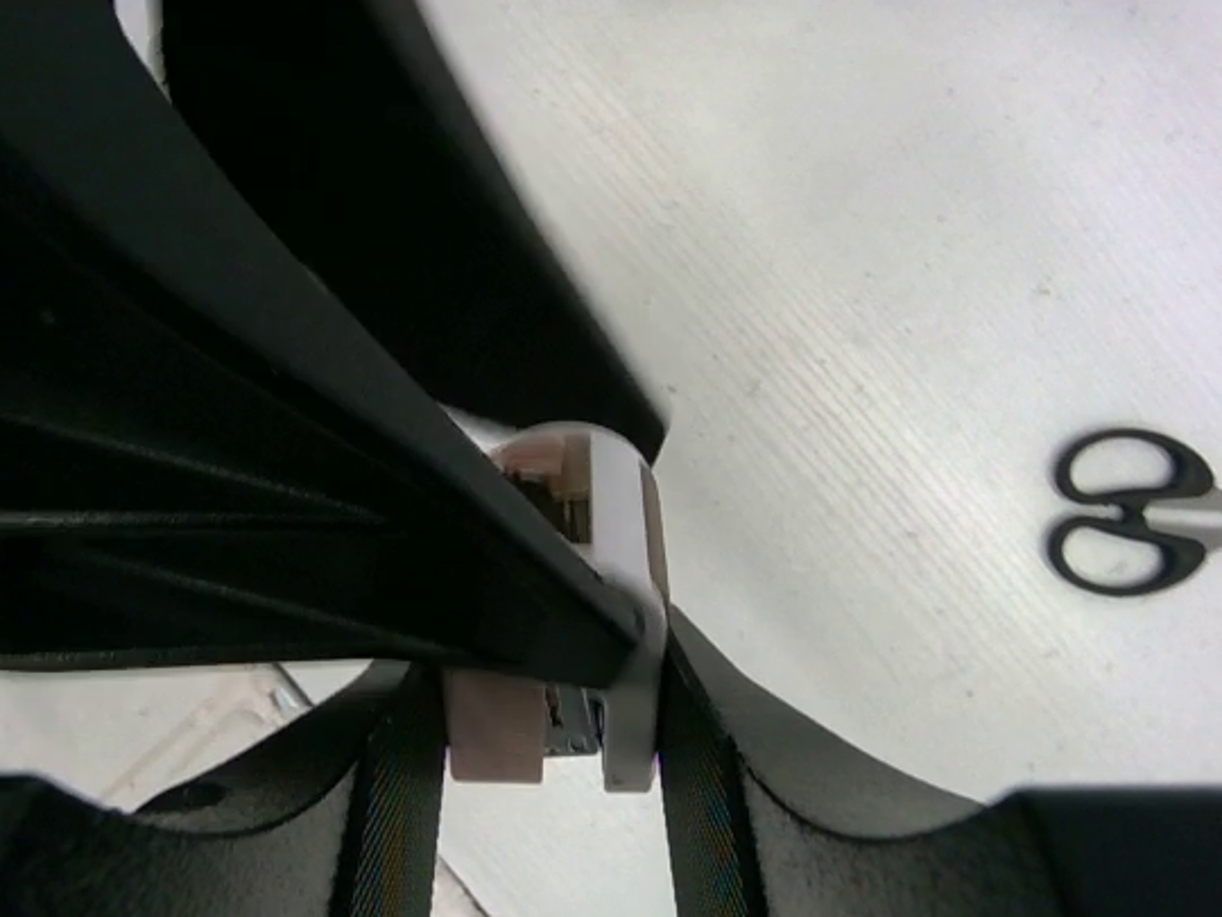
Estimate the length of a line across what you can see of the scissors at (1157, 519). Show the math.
Real size ≈ 5.4 cm
Edge pixels: (1150, 591), (1167, 438)
Apparent size = √((1167 − 1150)² + (591 − 438)²) = 154 px
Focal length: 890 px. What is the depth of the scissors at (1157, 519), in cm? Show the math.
Depth = focal length × real size / apparent size = 890 × 5.4 / 154 = 31.2 cm
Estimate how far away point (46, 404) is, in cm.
8.1
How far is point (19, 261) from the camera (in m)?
0.068
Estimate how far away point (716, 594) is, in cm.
33.1
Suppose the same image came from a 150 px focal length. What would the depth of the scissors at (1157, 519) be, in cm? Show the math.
Depth = focal length × real size / apparent size = 150 × 5.4 / 154 = 5.3 cm
